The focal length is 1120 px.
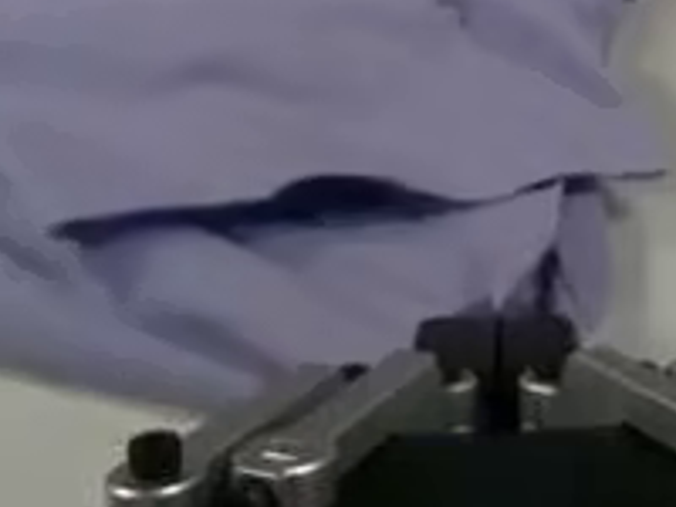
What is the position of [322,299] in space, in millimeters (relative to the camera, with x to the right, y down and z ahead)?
(-3, 10, 253)

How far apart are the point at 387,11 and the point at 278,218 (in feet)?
0.289

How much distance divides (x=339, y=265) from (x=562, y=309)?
0.169ft

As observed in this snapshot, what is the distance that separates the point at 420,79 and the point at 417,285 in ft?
0.240

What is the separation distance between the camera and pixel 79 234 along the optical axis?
278 millimetres

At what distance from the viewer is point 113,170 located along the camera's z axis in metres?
0.289

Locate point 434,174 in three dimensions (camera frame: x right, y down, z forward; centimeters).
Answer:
(2.4, -1.9, 27.2)

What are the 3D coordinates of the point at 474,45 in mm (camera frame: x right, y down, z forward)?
(39, -59, 314)

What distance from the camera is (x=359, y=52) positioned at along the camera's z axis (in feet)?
1.032

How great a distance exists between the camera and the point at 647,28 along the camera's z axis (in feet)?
1.078

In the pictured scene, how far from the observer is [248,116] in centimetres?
30.0

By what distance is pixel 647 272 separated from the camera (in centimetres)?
26.1

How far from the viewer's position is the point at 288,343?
0.243 m

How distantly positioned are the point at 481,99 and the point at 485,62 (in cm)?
1.9

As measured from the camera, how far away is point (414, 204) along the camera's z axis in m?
0.270

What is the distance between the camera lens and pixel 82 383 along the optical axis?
25.6 centimetres

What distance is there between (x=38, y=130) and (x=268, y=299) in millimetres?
93
